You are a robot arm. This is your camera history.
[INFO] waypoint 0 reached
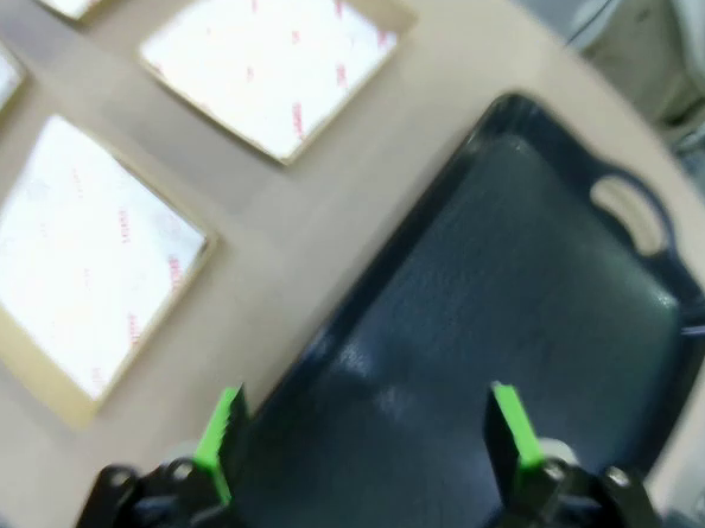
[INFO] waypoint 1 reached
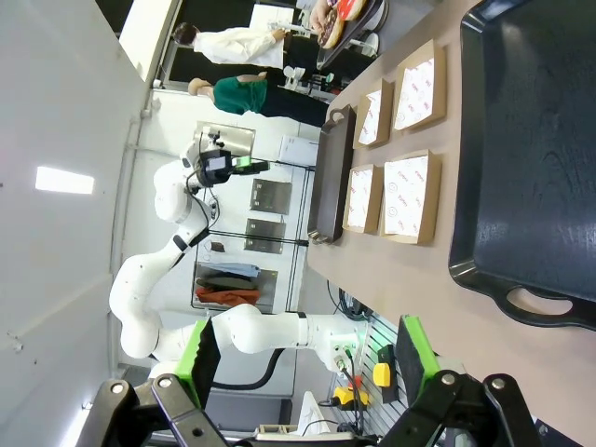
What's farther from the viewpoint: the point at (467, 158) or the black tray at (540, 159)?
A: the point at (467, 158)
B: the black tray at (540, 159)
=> A: the point at (467, 158)
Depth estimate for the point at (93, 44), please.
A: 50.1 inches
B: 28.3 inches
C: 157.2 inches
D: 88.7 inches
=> D: 88.7 inches
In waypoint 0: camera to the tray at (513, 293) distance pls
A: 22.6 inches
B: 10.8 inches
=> B: 10.8 inches
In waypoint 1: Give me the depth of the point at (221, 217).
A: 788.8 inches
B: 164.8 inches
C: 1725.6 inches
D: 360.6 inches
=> B: 164.8 inches
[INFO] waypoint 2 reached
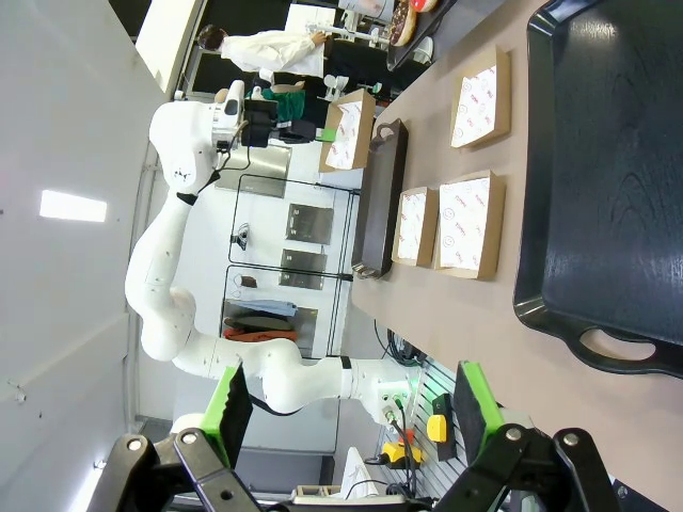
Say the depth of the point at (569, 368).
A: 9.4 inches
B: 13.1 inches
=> B: 13.1 inches
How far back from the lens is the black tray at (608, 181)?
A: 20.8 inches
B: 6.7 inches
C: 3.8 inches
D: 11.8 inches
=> D: 11.8 inches
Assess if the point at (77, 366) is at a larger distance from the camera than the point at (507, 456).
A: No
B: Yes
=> B: Yes
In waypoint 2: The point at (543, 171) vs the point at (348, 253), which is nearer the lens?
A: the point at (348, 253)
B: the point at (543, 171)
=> B: the point at (543, 171)
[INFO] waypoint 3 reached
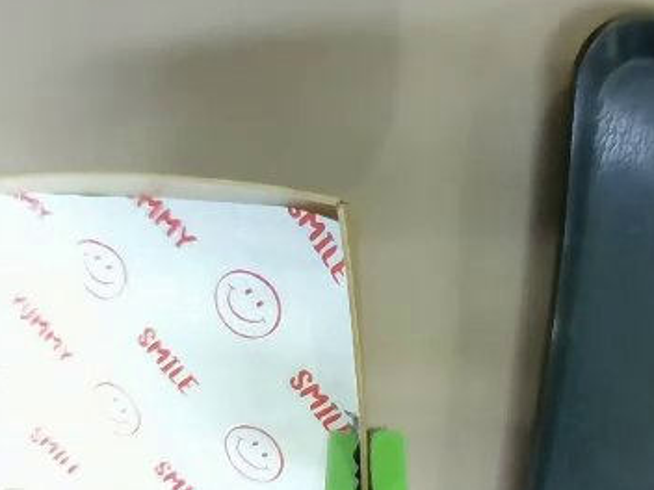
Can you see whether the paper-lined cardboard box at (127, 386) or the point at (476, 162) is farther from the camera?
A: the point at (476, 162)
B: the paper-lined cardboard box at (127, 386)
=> A: the point at (476, 162)
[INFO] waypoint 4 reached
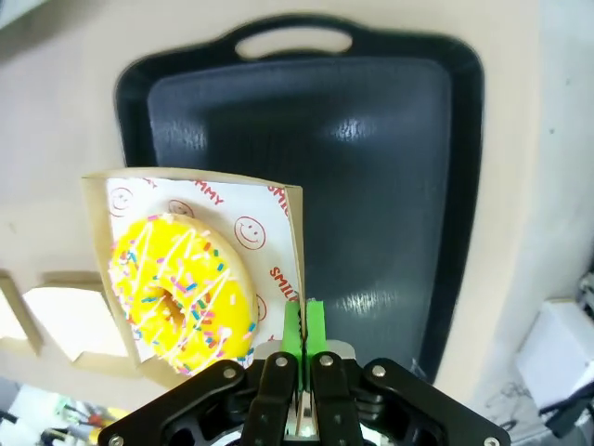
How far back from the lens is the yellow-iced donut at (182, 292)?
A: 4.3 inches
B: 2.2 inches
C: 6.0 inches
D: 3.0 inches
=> C: 6.0 inches
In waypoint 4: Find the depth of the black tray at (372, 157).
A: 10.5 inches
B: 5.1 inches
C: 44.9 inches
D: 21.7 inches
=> A: 10.5 inches
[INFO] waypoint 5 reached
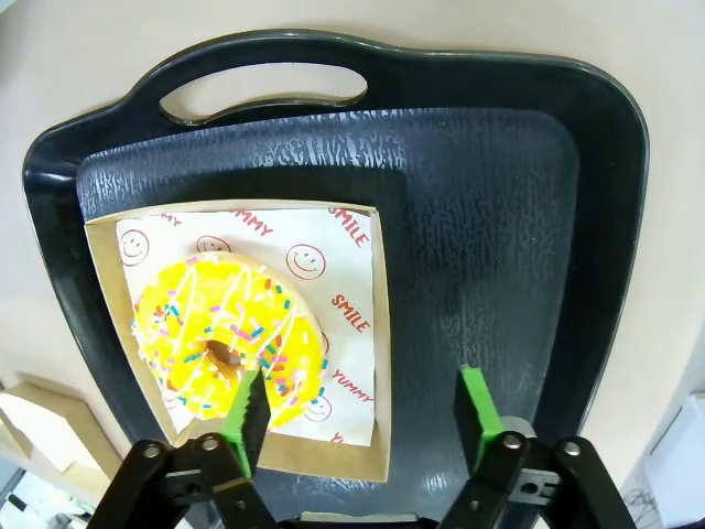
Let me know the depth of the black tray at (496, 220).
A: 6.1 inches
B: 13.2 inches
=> A: 6.1 inches
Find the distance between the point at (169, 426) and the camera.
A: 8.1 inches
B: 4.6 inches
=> A: 8.1 inches
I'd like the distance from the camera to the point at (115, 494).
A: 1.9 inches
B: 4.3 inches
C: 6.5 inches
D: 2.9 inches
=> D: 2.9 inches
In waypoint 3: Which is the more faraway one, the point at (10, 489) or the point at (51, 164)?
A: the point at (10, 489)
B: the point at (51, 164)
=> B: the point at (51, 164)
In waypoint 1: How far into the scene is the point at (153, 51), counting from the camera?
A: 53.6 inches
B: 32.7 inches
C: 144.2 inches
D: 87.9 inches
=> C: 144.2 inches
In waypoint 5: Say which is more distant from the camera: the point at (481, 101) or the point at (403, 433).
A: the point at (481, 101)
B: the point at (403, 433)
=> B: the point at (403, 433)
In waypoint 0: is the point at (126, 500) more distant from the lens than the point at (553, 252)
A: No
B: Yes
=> A: No
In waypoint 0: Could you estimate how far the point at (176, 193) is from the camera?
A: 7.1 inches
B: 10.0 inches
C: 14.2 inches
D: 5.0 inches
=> B: 10.0 inches
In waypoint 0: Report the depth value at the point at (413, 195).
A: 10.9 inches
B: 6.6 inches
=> A: 10.9 inches
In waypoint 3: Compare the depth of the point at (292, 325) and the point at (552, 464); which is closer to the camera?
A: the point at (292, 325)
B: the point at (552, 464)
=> A: the point at (292, 325)
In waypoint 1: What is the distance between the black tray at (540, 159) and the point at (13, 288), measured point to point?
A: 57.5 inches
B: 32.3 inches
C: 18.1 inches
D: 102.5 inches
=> D: 102.5 inches
